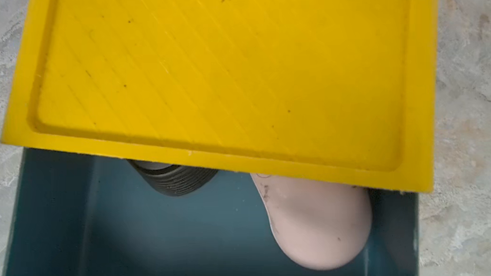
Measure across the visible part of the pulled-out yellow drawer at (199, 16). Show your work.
Real size ≈ 18.4 cm
Endpoints: (28, 11), (435, 24)
Size in the image = √((435 − 28)² + (24 − 11)²) = 407 px
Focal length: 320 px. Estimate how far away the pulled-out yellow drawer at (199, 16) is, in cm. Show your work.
Distance from the camera = focal length × real size ÷ size in the image = 320 × 18.4 ÷ 407 = 14.5 cm
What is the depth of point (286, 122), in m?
0.139
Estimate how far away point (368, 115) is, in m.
0.136
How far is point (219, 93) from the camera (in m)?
0.143
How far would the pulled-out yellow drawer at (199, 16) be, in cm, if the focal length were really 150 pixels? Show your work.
Distance from the camera = focal length × real size ÷ size in the image = 150 × 18.4 ÷ 407 = 6.8 cm
